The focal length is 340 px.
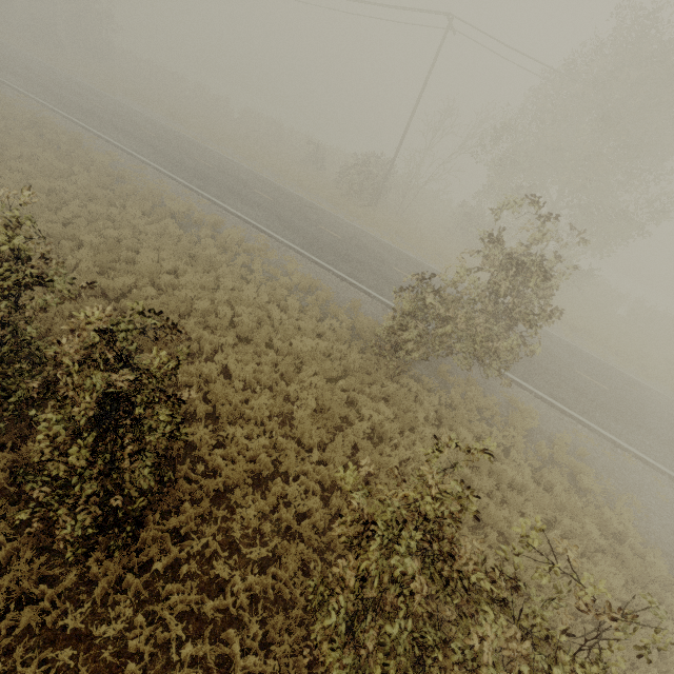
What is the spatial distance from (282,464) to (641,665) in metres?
8.00

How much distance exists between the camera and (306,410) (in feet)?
28.6

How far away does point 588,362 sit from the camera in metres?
16.9

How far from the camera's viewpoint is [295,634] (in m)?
5.08

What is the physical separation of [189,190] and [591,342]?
2429cm

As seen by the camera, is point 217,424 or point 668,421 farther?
point 668,421

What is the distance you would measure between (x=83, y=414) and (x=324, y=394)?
19.9ft

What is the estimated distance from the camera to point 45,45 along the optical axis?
3469cm

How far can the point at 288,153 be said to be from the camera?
102ft

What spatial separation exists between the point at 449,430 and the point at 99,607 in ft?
29.5

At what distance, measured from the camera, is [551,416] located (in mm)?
12586

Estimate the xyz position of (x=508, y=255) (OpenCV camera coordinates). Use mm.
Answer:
(4848, -2312, 9547)

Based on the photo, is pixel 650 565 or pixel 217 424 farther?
pixel 650 565

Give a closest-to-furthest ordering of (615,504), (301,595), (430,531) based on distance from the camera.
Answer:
(430,531)
(301,595)
(615,504)

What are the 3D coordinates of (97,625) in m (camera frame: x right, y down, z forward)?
(-3.49, 4.19, 4.91)

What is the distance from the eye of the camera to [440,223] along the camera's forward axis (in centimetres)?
2989

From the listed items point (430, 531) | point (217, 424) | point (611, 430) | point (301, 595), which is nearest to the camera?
point (430, 531)

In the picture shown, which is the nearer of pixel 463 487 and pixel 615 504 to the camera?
pixel 463 487

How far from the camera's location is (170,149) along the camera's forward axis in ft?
70.4

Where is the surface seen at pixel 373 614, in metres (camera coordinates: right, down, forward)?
(0.47, 3.57, 4.34)

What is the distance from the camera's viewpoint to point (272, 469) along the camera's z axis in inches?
288
